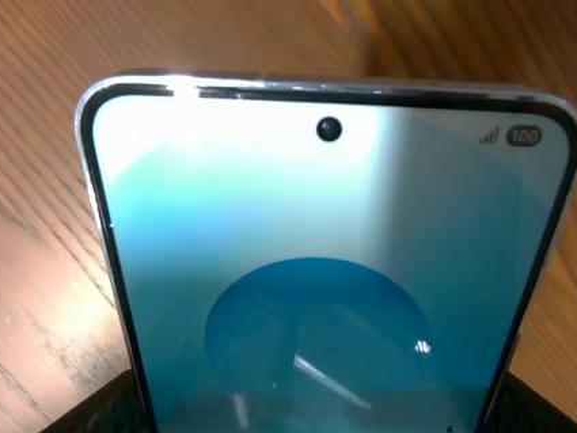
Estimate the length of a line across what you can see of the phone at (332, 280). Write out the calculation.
Actual span ≈ 7.3 cm
Edges: (112, 280), (536, 280)
Span in the image = 536 − 112 = 424 px
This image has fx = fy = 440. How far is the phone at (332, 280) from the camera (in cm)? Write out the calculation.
Depth = focal length × actual span / span in the image = 440 × 7.3 / 424 = 7.6 cm
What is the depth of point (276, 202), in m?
0.069
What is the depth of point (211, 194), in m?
0.069
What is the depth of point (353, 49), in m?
0.210
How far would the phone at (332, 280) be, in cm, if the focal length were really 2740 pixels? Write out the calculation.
Depth = focal length × actual span / span in the image = 2740 × 7.3 / 424 = 47.2 cm
